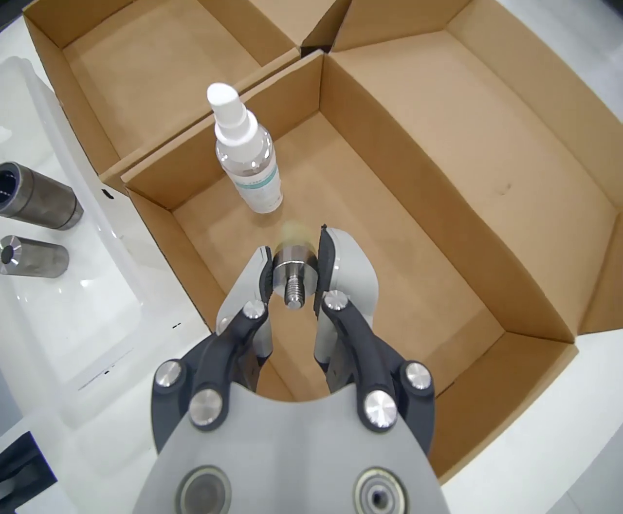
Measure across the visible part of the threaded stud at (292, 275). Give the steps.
Physical size ≈ 2.2 cm
Edge pixels: (272, 275), (317, 275)
Size in pixels = 317 - 272 = 45 px
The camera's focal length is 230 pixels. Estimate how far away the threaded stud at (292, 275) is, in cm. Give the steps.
Distance from the camera = focal length * physical size / size in pixels = 230 * 2.2 / 45 = 11.2 cm
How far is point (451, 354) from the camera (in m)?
0.22
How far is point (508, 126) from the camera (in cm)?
22.1
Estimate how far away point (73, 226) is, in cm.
25.0
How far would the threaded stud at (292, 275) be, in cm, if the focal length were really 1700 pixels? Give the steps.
Distance from the camera = focal length * physical size / size in pixels = 1700 * 2.2 / 45 = 83.1 cm
